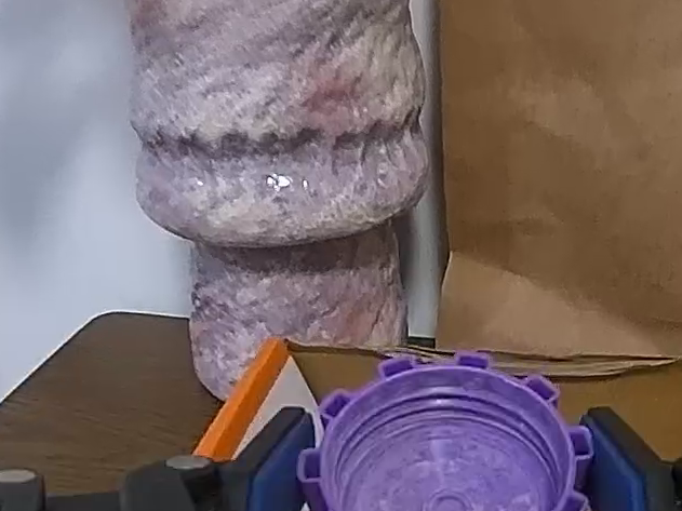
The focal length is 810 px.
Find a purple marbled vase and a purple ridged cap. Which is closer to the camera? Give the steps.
Purple marbled vase: pixel (277, 113), depth ≈ 29.5 cm
Purple ridged cap: pixel (444, 481), depth ≈ 13.9 cm
Compare the depths: 13.9 < 29.5
Answer: purple ridged cap
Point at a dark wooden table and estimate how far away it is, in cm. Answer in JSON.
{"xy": [44, 427], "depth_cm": 34.8}
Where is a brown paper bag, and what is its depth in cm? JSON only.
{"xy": [660, 92], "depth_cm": 32.8}
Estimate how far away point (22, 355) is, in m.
0.54
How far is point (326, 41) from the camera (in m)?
0.30
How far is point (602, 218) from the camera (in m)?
0.35
